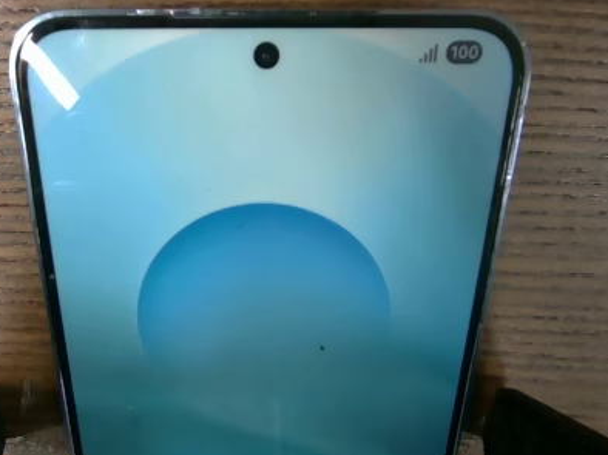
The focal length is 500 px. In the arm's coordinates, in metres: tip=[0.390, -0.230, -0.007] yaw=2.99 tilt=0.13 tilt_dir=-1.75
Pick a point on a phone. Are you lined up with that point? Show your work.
Phone: at (270, 150)
Going straight down, the gripper lands at: (244, 415)
Offset right in the picture ≈ 0.003 m
Offset up in the picture ≈ 0.051 m
Picture right, in the arm's axes = (cos(yaw), sin(yaw)) = (cos(2.99), sin(2.99)) = (-0.989, 0.151)
Picture up, in the arm's axes = (-sin(yaw), cos(yaw)) = (-0.151, -0.989)
Move = offset right * picture right + offset up * picture up = 0.003 * (-0.989, 0.151) + 0.051 * (-0.151, -0.989) = (-0.011, -0.050) m
New position = tip + move = (0.390, -0.230) + (-0.011, -0.050) = (0.379, -0.280) m
Distance to move = sqrt((-0.011)^2 + (-0.050)^2) = 0.051 m
Lined up (within 0.02 m)? 0.051 >= 0.02, so no
